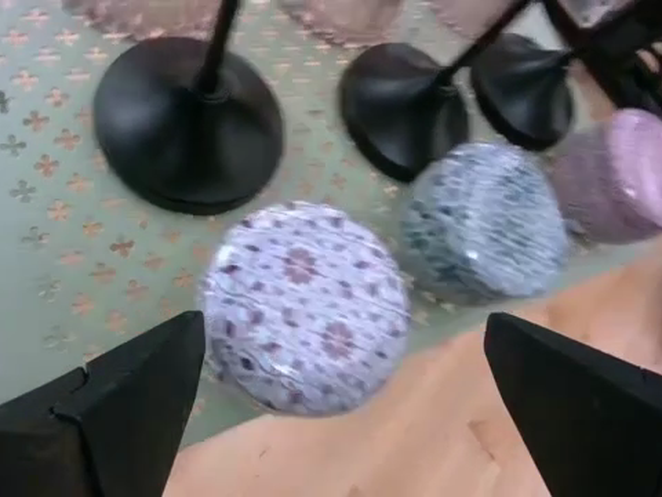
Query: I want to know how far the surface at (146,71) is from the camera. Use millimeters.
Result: 181 millimeters
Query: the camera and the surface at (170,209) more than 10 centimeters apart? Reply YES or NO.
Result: YES
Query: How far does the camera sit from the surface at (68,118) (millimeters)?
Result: 179 millimeters
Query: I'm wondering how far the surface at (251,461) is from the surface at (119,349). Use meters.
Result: 0.260 meters
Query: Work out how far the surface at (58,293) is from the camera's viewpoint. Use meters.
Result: 0.161 meters
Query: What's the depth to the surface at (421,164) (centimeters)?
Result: 20.7 centimeters
